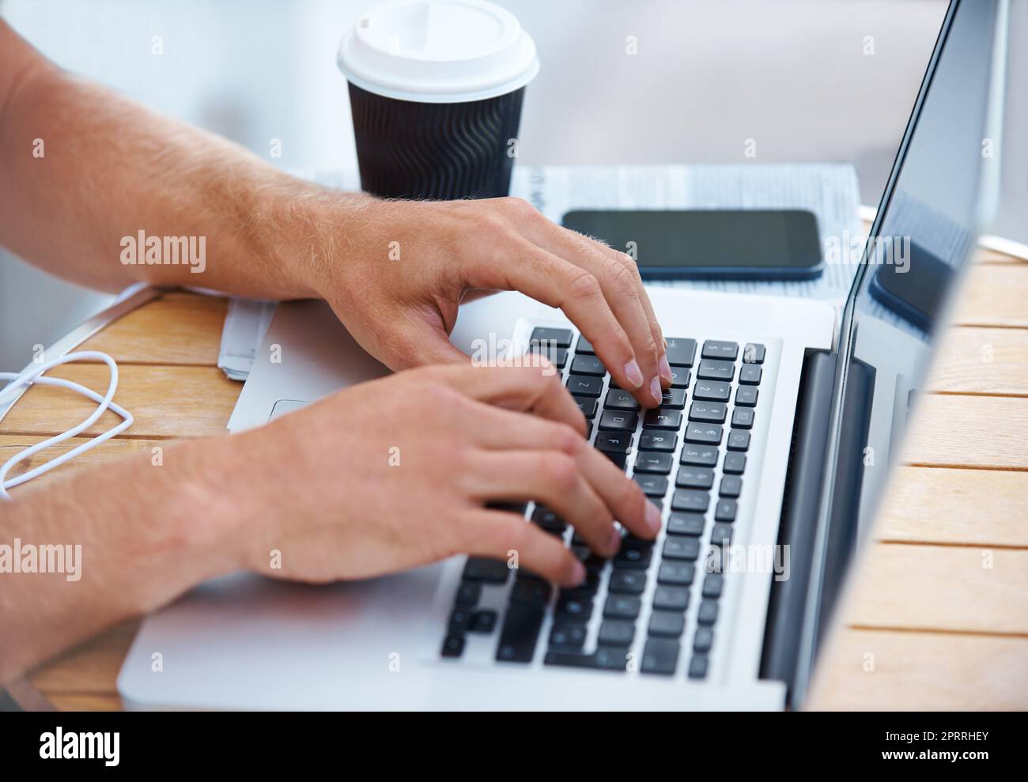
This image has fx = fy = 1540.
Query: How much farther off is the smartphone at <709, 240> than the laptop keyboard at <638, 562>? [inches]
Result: 9.3 in
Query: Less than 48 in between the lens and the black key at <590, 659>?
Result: yes
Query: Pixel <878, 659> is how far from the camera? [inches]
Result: 23.3 in
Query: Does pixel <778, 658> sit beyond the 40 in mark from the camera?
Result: no
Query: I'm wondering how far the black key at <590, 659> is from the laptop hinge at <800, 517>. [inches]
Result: 4.5 in
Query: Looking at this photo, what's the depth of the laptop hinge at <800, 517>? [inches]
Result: 24.2 in
